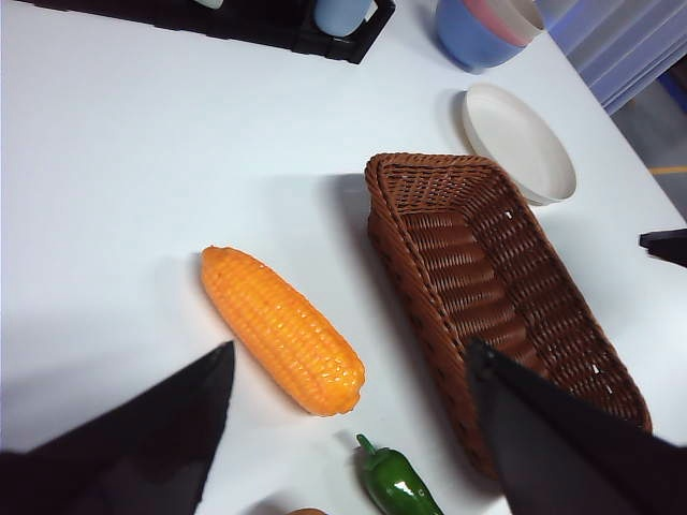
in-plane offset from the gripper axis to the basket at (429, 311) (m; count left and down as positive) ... [-0.06, 0.08]
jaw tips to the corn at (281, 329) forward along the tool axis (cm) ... 15
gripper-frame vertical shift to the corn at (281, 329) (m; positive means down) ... 0.07
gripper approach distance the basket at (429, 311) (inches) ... 8
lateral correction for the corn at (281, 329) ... left
